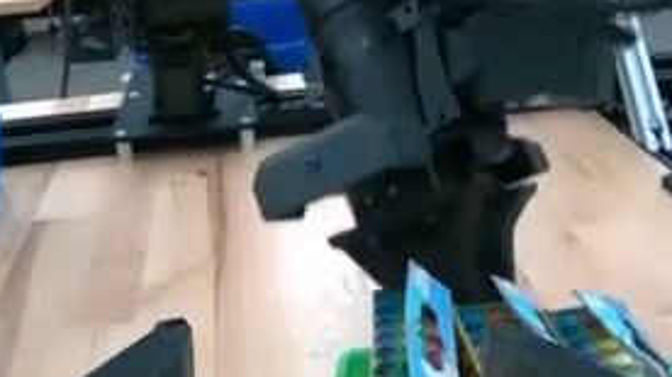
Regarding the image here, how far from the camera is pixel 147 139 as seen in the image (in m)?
0.680

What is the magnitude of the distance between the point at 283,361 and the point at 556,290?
165 millimetres

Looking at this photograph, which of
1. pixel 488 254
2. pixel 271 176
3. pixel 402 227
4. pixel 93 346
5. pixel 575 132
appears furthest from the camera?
pixel 575 132

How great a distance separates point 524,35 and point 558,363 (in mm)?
229

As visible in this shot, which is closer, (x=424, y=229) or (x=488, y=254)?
(x=424, y=229)

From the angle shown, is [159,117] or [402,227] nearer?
[402,227]

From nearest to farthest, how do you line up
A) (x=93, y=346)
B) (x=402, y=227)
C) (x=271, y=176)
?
1. (x=271, y=176)
2. (x=402, y=227)
3. (x=93, y=346)

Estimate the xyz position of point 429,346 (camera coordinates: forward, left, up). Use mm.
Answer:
(246, -29, -49)

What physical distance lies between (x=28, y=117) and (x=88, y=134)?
0.095 meters

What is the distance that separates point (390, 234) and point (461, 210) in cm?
2.8

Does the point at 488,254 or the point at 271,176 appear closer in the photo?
the point at 271,176

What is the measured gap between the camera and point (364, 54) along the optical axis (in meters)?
0.318

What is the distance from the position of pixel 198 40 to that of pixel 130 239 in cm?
20.6

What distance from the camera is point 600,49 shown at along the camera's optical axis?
30.6 centimetres

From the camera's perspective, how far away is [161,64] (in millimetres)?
674

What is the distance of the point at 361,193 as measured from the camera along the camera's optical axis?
0.965 feet

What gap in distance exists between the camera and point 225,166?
2.130ft

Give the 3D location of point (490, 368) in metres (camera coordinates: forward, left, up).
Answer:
(0.105, -0.020, -0.024)

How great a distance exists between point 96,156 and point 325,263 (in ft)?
0.957

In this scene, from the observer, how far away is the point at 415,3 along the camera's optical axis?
1.032 ft

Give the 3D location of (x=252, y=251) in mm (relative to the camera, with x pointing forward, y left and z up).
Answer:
(519, 56, -42)

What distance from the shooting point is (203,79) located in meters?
0.692

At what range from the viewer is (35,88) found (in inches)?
113.47
